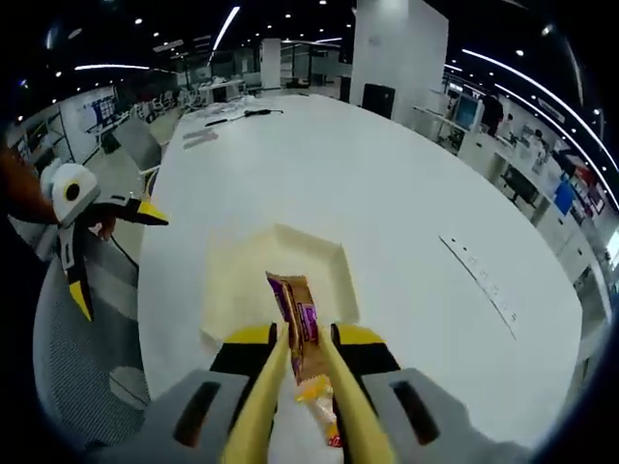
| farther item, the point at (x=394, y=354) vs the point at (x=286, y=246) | the point at (x=286, y=246) |
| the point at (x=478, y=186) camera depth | 0.550 m |
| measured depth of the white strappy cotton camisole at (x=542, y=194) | not in this picture |
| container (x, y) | (x=243, y=290) |
